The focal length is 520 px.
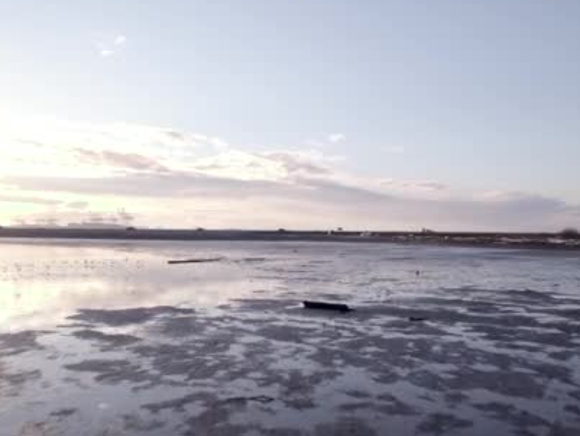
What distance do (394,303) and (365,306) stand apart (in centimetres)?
134

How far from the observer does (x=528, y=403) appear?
8.46 m

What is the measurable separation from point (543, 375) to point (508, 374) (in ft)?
2.18

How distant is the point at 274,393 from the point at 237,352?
3.06 m

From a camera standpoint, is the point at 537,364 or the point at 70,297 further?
the point at 70,297

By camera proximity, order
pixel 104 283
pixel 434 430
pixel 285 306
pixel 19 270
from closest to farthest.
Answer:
pixel 434 430 → pixel 285 306 → pixel 104 283 → pixel 19 270

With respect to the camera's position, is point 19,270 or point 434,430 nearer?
point 434,430

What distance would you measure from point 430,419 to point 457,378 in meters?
2.36

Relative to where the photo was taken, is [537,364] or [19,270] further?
[19,270]

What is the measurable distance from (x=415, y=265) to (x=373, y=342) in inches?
1056

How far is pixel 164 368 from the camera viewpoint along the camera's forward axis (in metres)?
10.7

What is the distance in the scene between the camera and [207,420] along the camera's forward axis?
25.4ft

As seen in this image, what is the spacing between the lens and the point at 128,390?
9.27 meters

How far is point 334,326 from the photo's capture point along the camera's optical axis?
15097 millimetres

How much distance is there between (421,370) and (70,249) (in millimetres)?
54641

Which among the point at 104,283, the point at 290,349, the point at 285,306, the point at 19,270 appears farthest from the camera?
the point at 19,270

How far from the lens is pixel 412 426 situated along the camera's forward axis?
7501mm

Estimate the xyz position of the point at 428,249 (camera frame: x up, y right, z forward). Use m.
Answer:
(-4.33, 18.71, 69.22)

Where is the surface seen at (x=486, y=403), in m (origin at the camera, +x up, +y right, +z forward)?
(-3.09, 3.28, 8.48)

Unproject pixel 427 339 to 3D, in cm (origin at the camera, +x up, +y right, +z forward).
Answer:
(-315, 356, 1327)

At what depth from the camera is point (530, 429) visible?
7.33 m

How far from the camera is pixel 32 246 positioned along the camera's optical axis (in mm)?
63878

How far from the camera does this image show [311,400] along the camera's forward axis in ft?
28.5
